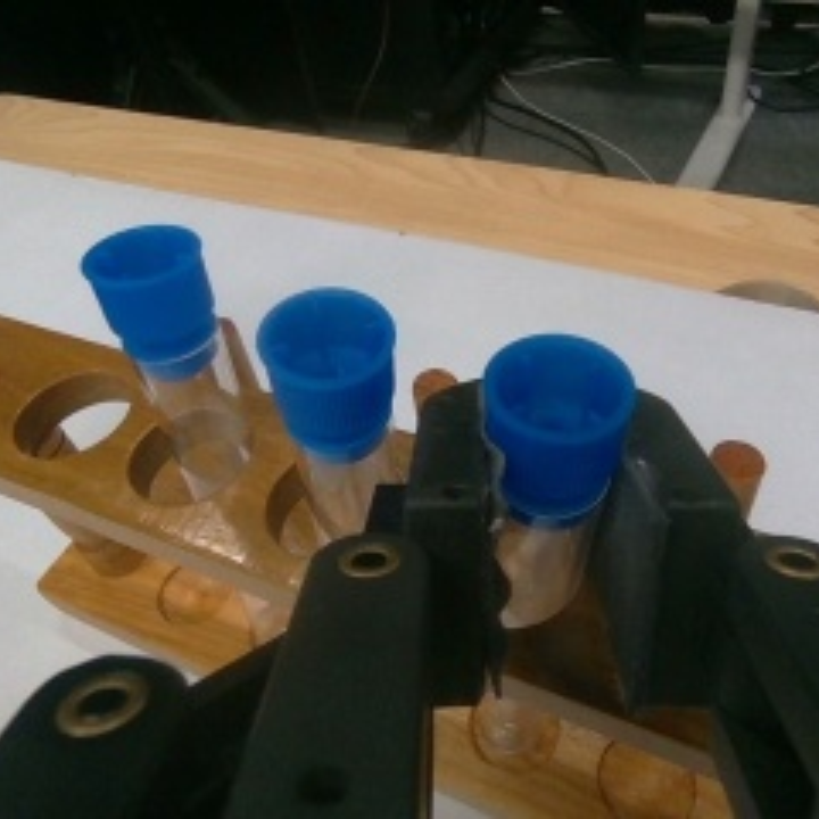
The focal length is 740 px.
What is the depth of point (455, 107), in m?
1.599
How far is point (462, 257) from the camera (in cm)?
30.5
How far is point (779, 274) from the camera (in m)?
0.308
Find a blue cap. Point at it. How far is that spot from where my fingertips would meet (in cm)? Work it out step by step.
Where the fingertips would meet: at (524, 452), depth ~ 11.2 cm
Blue cap: at (329, 332), depth ~ 9.1 cm
Ahead = object depth - fingertip depth = 9.1 - 11.2 = -2.1 cm
Right of the fingertips ~ -2.6 cm
Down from the fingertips ~ -1.6 cm
Total distance = sqrt(ahead**2 + right**2 + down**2) = sqrt((-2.1)**2 + (-2.6)**2 + (-1.6)**2) = 3.7 cm
